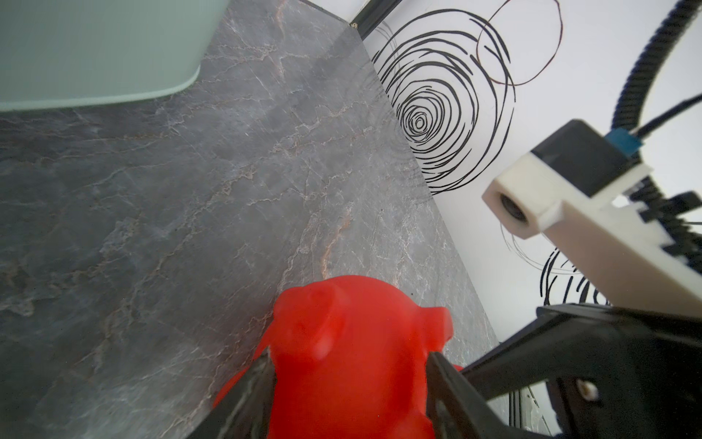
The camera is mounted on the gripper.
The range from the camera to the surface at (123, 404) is 107 millimeters.
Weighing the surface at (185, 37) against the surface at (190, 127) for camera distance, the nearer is the surface at (185, 37).
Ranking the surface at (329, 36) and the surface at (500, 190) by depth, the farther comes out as the surface at (329, 36).
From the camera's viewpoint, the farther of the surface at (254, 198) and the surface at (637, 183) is the surface at (254, 198).
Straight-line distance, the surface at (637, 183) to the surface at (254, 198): 208 millimeters.
